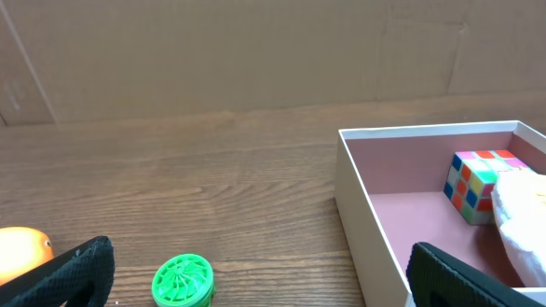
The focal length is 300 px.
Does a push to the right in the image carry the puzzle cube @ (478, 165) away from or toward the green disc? away from
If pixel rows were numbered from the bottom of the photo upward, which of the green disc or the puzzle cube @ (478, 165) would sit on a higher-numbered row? the puzzle cube
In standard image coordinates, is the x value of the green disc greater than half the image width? no
